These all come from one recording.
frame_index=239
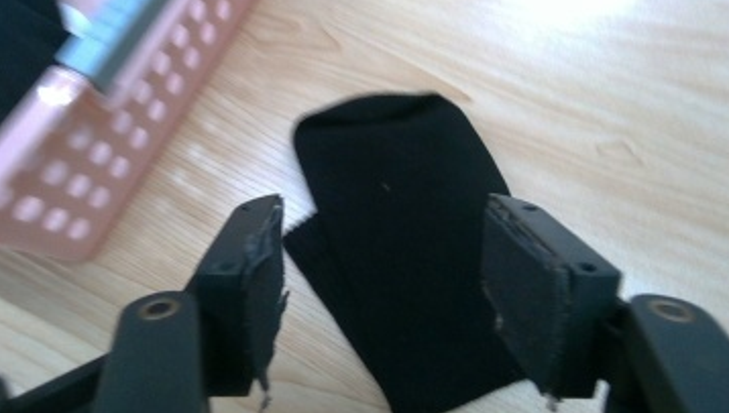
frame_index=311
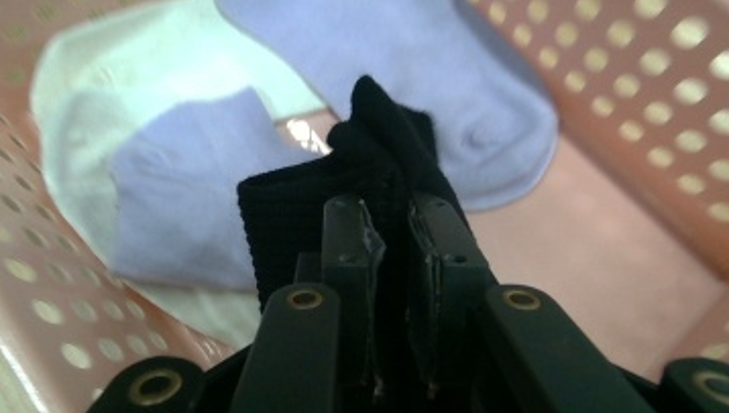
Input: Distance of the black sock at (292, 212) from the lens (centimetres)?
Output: around 12.4 cm
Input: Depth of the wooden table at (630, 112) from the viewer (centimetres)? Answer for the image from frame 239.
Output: around 22.0 cm
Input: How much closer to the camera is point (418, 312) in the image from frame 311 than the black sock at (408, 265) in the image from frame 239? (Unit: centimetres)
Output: 11.0 cm
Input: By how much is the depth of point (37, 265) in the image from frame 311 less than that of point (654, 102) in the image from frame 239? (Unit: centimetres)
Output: 9.4 cm
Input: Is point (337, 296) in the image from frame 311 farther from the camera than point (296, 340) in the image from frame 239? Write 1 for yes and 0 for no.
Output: 0
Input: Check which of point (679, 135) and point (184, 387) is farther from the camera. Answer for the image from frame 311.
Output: point (679, 135)
